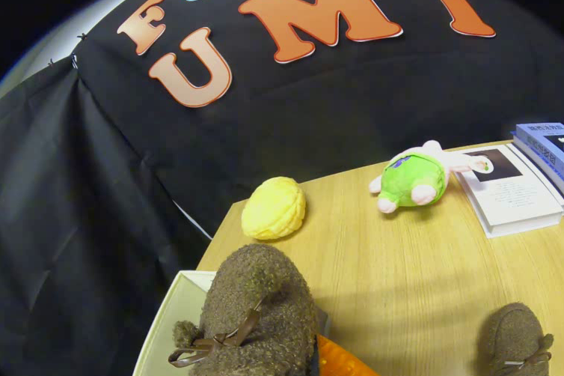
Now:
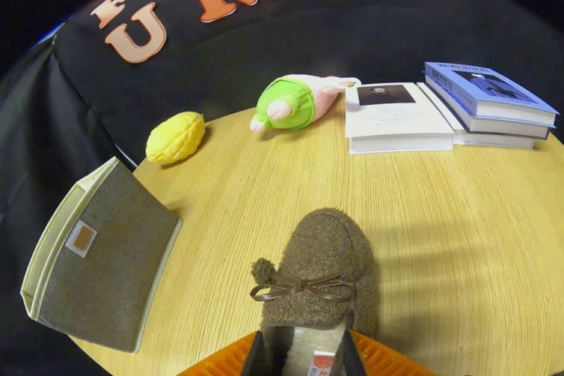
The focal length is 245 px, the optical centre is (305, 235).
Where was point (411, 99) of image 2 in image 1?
[518, 171]
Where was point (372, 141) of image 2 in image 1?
[508, 226]
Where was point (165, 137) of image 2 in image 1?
[272, 211]
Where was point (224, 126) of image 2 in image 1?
[320, 194]
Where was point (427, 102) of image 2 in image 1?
[530, 173]
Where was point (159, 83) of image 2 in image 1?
[226, 137]
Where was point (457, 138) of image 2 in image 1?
[563, 212]
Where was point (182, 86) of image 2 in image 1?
[255, 141]
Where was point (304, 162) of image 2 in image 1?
[451, 247]
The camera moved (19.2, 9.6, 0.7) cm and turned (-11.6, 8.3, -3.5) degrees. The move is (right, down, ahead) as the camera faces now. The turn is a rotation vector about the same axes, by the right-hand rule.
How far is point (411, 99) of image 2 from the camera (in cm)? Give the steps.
In image 1: (518, 171)
Lens distortion: too large to triangulate
Depth ≈ 36.4 cm
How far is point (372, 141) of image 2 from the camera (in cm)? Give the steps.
In image 1: (508, 226)
Lens distortion: too large to triangulate
Depth ≈ 33.4 cm
